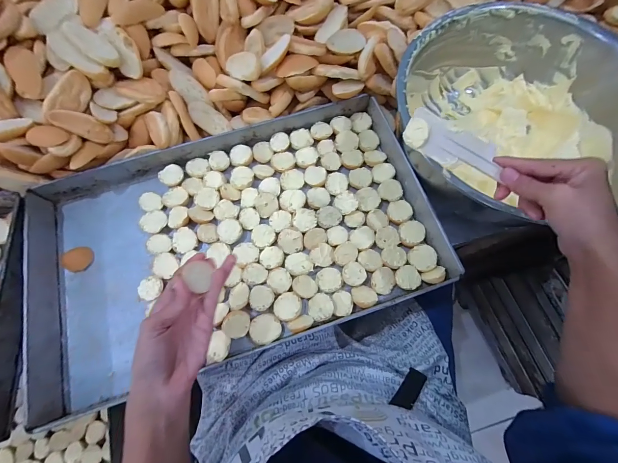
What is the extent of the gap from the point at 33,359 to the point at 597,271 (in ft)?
2.198

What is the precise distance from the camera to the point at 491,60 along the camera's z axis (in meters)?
0.543

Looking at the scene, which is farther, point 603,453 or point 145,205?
point 145,205

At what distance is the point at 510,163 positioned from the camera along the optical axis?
11.69 inches

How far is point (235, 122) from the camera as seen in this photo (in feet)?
1.675

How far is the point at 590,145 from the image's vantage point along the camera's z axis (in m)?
0.484

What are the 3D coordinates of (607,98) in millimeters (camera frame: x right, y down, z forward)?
(491, -218, 464)

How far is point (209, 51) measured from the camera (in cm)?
51.6

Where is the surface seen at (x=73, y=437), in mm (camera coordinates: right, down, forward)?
(-533, 467, 641)

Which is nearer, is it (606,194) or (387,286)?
(606,194)

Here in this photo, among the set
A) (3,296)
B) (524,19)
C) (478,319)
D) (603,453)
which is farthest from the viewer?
(478,319)

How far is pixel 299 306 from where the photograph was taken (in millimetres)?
439

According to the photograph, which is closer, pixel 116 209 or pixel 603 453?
pixel 603 453

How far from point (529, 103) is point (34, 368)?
91.5cm

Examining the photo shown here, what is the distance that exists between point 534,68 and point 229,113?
57.6 cm

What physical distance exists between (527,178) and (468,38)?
364mm

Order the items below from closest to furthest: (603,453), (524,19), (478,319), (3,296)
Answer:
1. (603,453)
2. (3,296)
3. (524,19)
4. (478,319)

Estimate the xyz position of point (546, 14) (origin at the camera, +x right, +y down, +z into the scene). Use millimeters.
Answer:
(388, -353, 461)

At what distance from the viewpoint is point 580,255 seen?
263 millimetres

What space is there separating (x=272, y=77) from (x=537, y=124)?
50.5 cm

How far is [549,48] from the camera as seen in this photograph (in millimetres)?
496

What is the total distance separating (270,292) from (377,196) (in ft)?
0.804

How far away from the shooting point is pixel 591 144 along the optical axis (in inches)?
19.04
